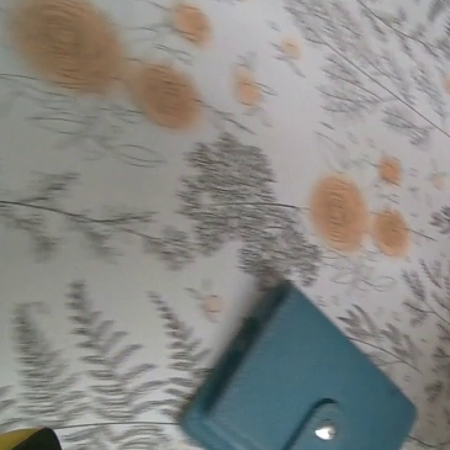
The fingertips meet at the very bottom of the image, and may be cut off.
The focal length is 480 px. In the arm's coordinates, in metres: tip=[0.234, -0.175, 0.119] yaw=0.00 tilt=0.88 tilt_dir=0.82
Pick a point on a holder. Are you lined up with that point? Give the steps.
Holder: at (300, 427)
Going straight down, the gripper lands at: (108, 403)
Error right in the image ≈ 0.077 m
Error up in the image ≈ -0.015 m
Image right, in the arm's axes = (cos(yaw), sin(yaw)) = (cos(0.00), sin(0.00)) = (1.000, 0.000)
Image up, in the arm's axes = (-sin(yaw), cos(yaw)) = (0.000, 1.000)
Move = error right × image right + error up × image up = 0.077 × (1.000, 0.000) + (-0.015) × (0.000, 1.000) = (0.077, -0.015) m
Goal = tip + move = (0.234, -0.175) + (0.077, -0.015) = (0.311, -0.190) m
Length of the move = √(0.077² + (-0.015)²) = 0.078 m
Lined up (within 0.02 m)? 0.078 ≥ 0.02, so no
